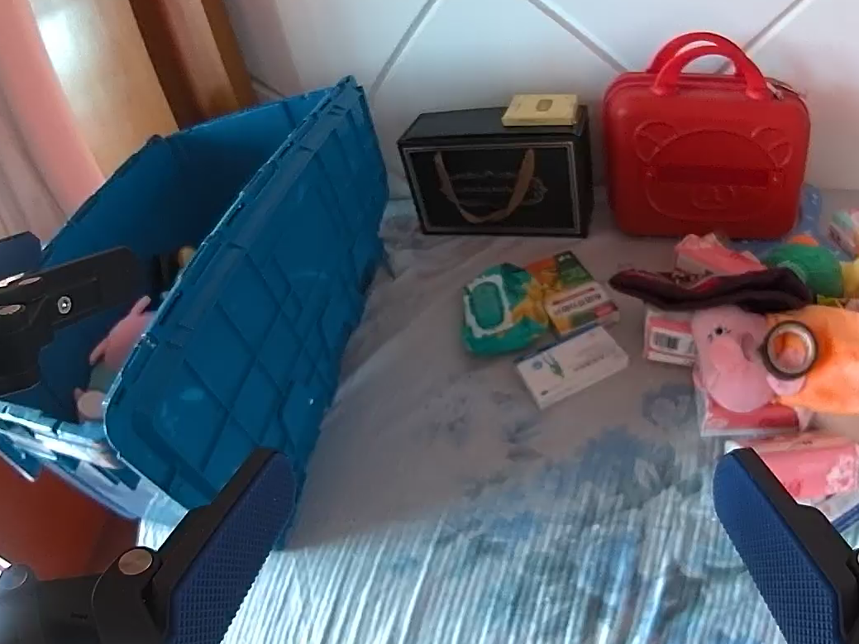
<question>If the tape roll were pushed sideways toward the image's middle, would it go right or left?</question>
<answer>left</answer>
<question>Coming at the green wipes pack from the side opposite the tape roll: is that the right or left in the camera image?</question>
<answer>left</answer>
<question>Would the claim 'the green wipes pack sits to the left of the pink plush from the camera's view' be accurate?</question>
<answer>yes</answer>
